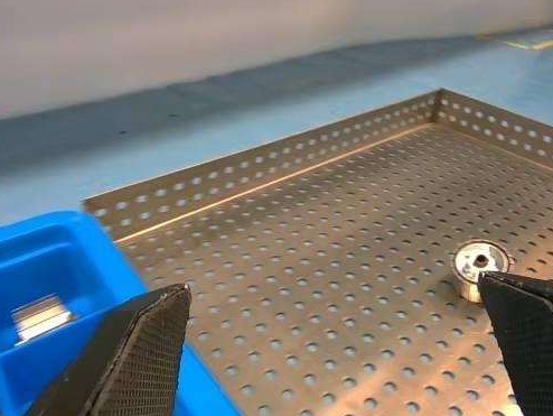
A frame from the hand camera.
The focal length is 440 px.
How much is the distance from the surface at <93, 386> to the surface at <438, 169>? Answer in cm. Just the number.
41.0
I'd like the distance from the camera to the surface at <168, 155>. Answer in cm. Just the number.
45.4
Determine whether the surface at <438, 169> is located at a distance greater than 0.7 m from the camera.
No.
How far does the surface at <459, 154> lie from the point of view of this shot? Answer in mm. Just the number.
454
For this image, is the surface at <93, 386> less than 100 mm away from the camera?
Yes.
